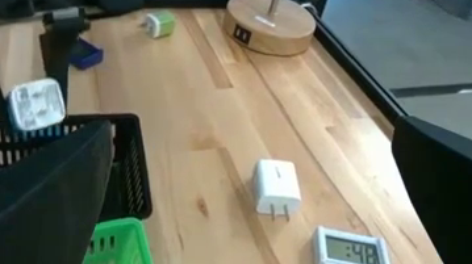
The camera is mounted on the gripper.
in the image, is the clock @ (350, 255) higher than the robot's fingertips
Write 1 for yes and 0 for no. 0
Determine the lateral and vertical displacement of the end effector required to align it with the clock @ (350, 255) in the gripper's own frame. 9.6 centimeters to the right; 21.9 centimeters down
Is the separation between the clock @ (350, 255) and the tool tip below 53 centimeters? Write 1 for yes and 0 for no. 1
